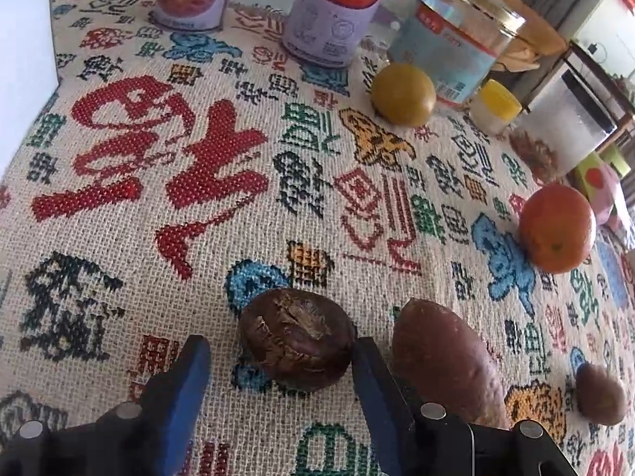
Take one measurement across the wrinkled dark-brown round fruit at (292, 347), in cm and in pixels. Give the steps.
Real size ≈ 3.7 cm
Opposite edges: (283, 386), (307, 291)
Size in pixels = √((307 - 283)² + (386 - 291)²) = 98 px
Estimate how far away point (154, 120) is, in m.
0.180
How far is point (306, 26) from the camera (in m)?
0.227
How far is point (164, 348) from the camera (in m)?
0.128
